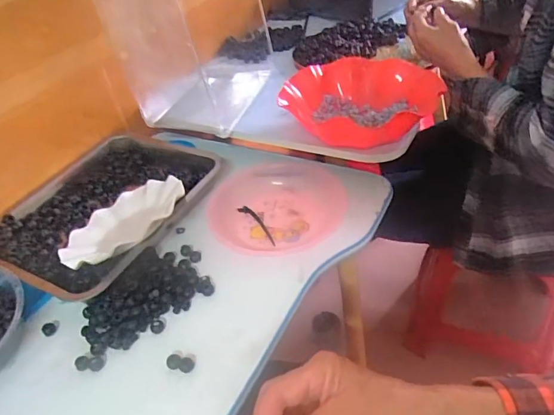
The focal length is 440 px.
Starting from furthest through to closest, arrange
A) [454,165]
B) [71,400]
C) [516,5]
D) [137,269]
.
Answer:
1. [516,5]
2. [454,165]
3. [137,269]
4. [71,400]

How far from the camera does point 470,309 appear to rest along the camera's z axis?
103.4 centimetres

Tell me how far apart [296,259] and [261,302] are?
6.9cm

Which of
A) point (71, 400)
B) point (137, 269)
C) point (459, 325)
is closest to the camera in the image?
point (71, 400)

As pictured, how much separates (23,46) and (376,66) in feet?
1.71

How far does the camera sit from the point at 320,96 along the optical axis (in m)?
0.73

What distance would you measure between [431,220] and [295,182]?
1.022 feet

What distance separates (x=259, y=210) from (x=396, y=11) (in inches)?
27.69

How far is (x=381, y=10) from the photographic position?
1034 mm

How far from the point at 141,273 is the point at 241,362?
17.2cm

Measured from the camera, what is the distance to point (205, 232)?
0.63 meters

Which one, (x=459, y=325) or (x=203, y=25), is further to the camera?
(x=459, y=325)

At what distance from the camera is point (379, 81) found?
73.1cm

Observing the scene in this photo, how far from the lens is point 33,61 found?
613 mm

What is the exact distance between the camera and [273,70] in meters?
0.90

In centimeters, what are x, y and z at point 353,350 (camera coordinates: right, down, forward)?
(15.4, 28.9, 89.7)

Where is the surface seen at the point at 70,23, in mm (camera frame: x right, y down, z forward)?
(-299, -267, 644)

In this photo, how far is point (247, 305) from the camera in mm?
532

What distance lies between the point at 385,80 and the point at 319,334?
504 millimetres

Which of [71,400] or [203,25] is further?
[203,25]

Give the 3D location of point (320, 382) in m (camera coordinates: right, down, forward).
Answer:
(0.032, 0.131, 0.331)

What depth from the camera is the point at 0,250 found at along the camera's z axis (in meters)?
0.60

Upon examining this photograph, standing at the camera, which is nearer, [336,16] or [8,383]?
[8,383]
